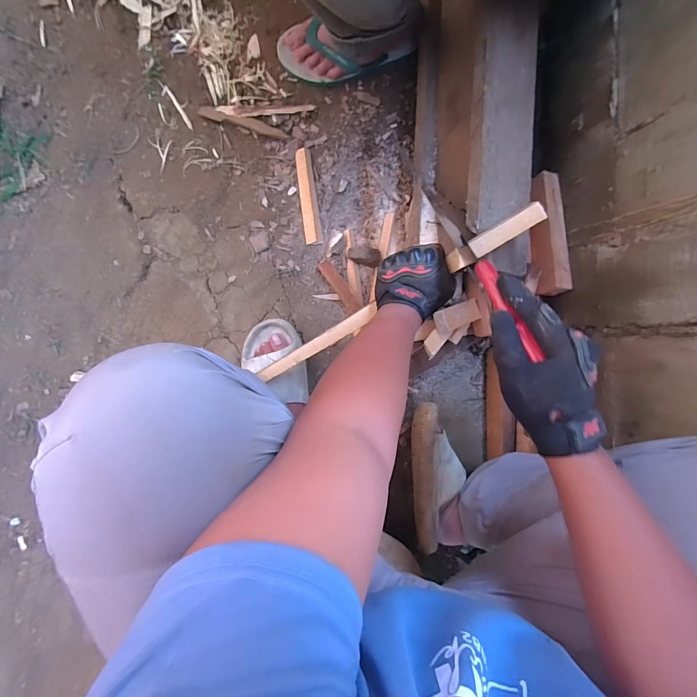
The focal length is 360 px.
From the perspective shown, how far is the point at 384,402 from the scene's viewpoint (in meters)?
0.331

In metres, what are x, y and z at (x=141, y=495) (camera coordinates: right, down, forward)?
(-0.116, 0.082, 0.203)

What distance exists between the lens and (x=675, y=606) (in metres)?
0.273

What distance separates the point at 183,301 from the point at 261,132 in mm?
354

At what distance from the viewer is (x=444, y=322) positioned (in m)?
0.657

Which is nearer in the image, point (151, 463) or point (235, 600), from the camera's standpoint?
point (235, 600)

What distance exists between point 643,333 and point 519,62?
1.515ft

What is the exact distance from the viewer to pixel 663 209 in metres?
0.531

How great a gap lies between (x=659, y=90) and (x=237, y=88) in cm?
69.4

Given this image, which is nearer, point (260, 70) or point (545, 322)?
point (545, 322)

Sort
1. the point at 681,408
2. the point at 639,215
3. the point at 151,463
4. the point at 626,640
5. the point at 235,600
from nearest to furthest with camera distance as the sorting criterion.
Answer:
the point at 235,600 < the point at 151,463 < the point at 626,640 < the point at 681,408 < the point at 639,215

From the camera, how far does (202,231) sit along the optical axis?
0.691m

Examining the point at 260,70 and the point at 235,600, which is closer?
the point at 235,600

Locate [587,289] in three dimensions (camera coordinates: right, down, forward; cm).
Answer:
(43.0, -10.6, 65.1)

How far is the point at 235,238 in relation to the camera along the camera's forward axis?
0.698 m

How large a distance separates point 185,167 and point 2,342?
0.452m

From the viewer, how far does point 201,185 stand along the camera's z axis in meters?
0.691

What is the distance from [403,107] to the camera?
2.438ft

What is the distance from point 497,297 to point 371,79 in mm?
584

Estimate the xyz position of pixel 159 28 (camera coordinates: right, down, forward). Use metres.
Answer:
(-0.337, -0.570, 0.646)

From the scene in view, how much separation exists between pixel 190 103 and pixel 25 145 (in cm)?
29.7

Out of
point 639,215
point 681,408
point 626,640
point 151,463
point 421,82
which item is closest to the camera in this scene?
point 151,463

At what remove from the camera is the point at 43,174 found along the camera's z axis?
2.144ft
